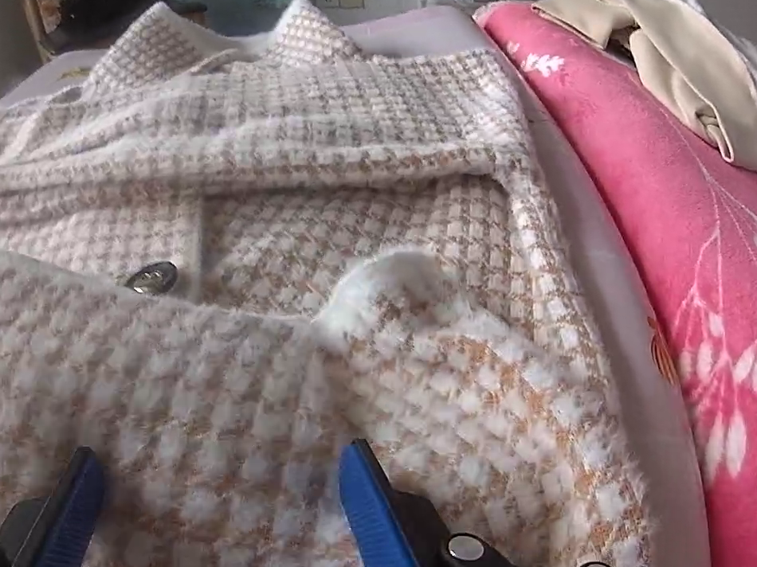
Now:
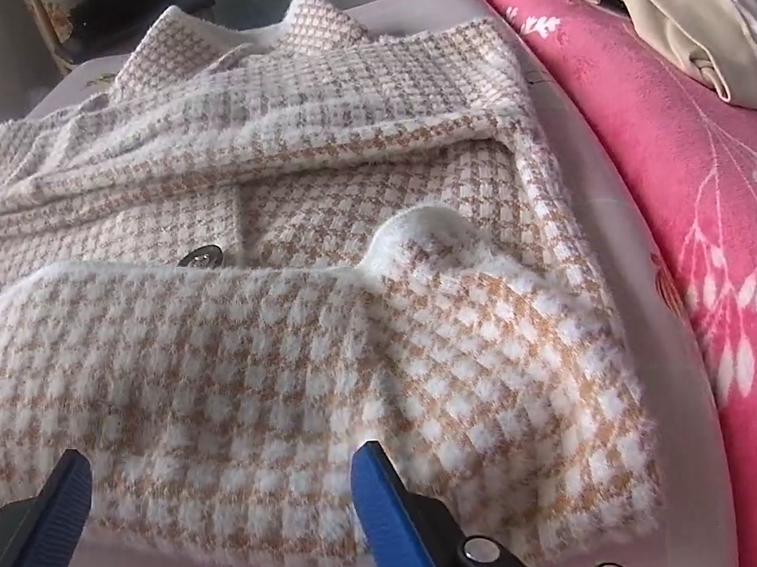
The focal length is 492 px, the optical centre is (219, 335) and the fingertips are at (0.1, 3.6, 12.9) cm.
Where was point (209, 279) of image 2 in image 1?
[146, 305]
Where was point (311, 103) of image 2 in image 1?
[294, 117]
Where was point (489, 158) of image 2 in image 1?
[482, 196]
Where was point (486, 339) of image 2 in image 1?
[465, 410]
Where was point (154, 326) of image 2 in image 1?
[70, 340]
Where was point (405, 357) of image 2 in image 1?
[370, 420]
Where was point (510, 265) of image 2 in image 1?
[495, 325]
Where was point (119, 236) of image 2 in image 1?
[69, 240]
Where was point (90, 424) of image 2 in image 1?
out of view
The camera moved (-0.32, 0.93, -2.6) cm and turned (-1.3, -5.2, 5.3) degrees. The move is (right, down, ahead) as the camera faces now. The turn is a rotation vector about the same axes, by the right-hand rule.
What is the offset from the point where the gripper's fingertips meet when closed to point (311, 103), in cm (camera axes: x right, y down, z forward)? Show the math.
In image 1: (294, 117)
Lens distortion: too large to triangulate
Depth by eye ≈ 27.3 cm
Right of the camera ≈ 5.6 cm
Down from the camera ≈ -14.1 cm
From the fingertips = (right, down, depth) - fingertips = (5.6, -14.1, 27.3) - (0.1, 3.6, 12.9) = (5.5, -17.7, 14.4) cm
Would the fingertips close on that exact spot? no
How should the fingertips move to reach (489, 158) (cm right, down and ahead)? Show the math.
In image 1: (482, 196)
Lens distortion: too large to triangulate
Depth by eye ≈ 22.0 cm
Right of the camera ≈ 14.3 cm
Down from the camera ≈ -9.3 cm
From the fingertips = (right, down, depth) - fingertips = (14.3, -9.3, 22.0) - (0.1, 3.6, 12.9) = (14.2, -12.9, 9.1) cm
Would the fingertips close on that exact spot? no
